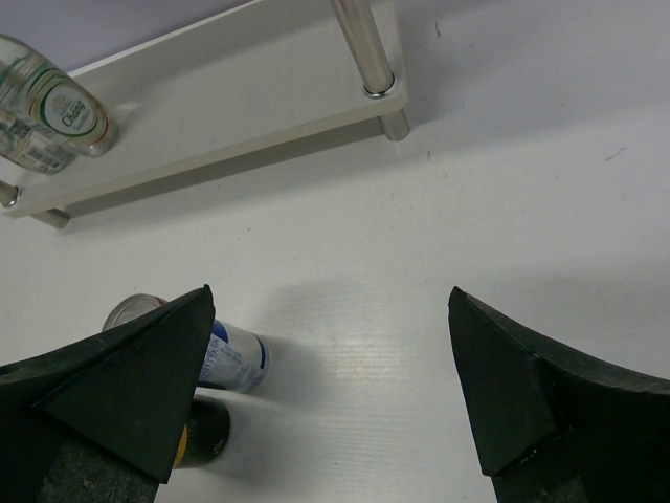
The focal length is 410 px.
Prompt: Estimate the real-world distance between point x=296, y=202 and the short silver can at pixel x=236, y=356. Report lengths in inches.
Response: 6.7

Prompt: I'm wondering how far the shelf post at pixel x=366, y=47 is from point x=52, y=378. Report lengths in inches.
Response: 11.8

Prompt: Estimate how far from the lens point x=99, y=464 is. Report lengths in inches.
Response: 3.3

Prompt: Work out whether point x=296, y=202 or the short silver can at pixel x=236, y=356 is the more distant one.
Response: point x=296, y=202

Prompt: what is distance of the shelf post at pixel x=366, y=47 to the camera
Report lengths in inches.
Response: 12.1

